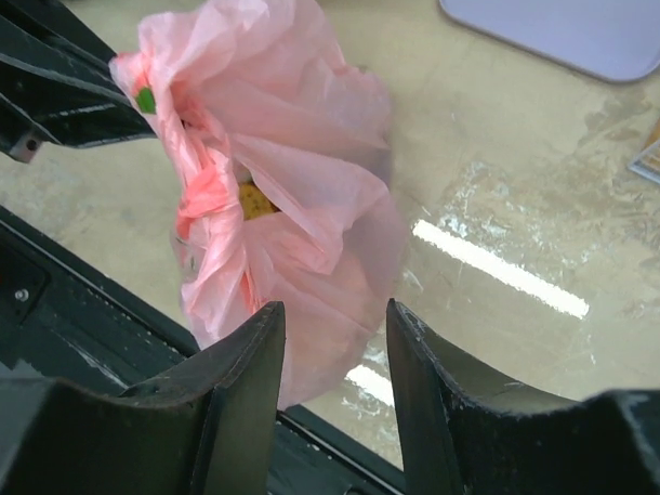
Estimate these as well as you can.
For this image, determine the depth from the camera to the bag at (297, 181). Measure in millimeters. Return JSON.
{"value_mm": 254}
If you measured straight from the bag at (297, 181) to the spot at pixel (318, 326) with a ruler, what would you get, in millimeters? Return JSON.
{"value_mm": 111}
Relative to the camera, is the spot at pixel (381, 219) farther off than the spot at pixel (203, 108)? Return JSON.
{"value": true}
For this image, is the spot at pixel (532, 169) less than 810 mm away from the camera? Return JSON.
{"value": true}
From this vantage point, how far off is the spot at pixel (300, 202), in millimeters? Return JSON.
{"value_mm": 251}
